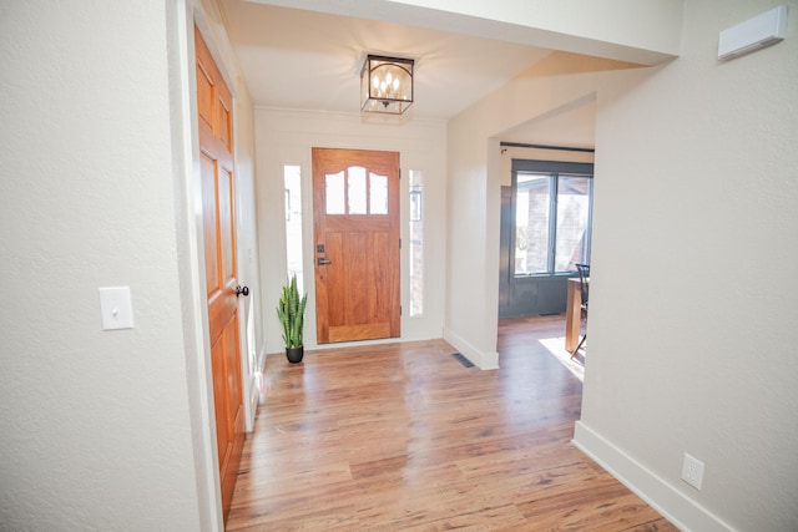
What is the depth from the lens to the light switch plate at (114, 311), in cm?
101.8
